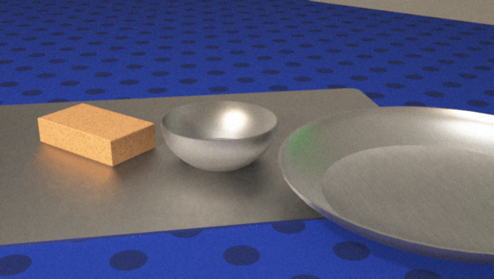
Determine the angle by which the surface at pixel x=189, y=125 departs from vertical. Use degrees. 29
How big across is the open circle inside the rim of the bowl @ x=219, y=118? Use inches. 3.6
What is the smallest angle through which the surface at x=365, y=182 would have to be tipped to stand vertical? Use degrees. 90
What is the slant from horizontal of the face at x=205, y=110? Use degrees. 79
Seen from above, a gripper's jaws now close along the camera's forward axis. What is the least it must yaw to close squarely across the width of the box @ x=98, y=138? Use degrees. 35
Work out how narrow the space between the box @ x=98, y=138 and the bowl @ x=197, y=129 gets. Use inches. 0.5
